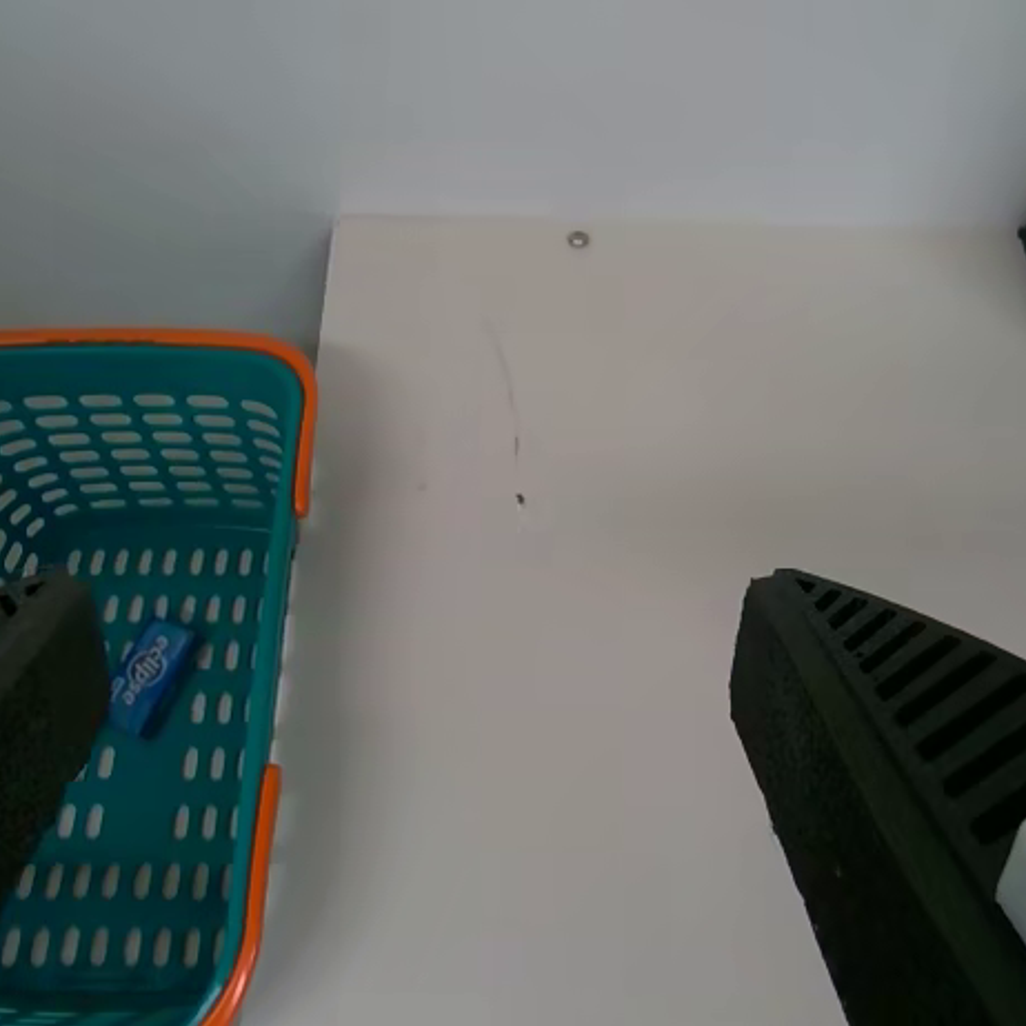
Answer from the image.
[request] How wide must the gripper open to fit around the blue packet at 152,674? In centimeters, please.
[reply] about 3.9 centimeters
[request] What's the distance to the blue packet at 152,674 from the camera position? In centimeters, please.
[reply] about 57.6 centimeters
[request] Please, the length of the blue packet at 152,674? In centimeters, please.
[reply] about 7.6 centimeters
